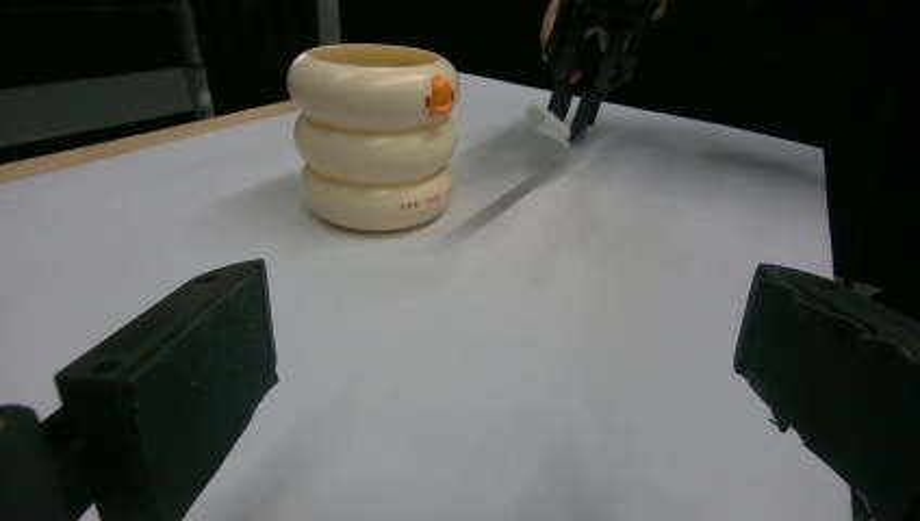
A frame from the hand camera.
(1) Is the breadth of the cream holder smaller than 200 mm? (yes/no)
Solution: Yes.
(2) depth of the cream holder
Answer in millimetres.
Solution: 267 mm.
